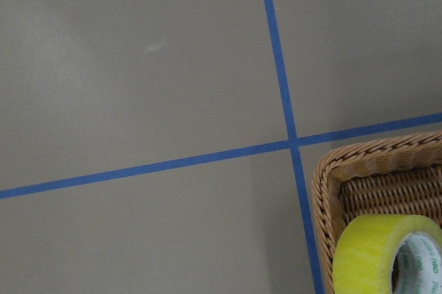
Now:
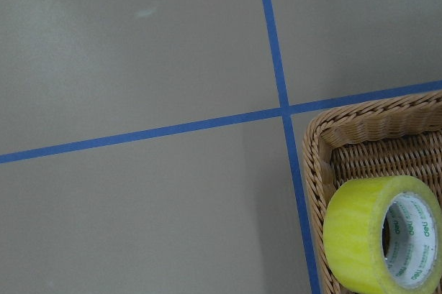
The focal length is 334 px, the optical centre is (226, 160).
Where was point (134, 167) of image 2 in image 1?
[144, 199]
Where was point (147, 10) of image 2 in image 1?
[155, 44]
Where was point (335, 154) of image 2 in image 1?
[344, 187]
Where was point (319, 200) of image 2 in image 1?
[329, 238]
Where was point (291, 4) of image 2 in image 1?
[298, 37]
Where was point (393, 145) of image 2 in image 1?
[402, 178]
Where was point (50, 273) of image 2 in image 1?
out of view
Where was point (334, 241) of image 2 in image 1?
[344, 280]
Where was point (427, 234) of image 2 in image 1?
[436, 271]
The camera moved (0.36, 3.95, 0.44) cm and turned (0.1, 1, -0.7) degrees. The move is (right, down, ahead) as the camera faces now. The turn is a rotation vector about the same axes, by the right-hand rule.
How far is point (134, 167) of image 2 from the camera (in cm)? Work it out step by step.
Match in image 1: (144, 199)
Lens distortion: small
Without the rotation = (144, 199) rotated by (-0.1, -1, 0.7) degrees = (137, 199)
Parallax in y = 199 - 167 = 32 px
Pixels from centre = 199 - 160 = 39 px
Depth = (focal length · move down - pixels from centre · move ahead) / parallax = (334 · 3.95 - 39 · 0.44) / 32 = (1319.3 - 17.16) / 32 = 1302.14 / 32 = 40.7 cm
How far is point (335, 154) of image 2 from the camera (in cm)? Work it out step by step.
Match in image 1: (344, 187)
Lens distortion: small
Without the rotation = (344, 187) rotated by (-0.1, -1, 0.7) degrees = (337, 189)
Parallax in y = 189 - 154 = 35 px
Pixels from centre = 189 - 160 = 29 px
Depth = (focal length · move down - pixels from centre · move ahead) / parallax = (334 · 3.95 - 29 · 0.44) / 35 = (1319.3 - 12.76) / 35 = 1306.54 / 35 = 37.3 cm
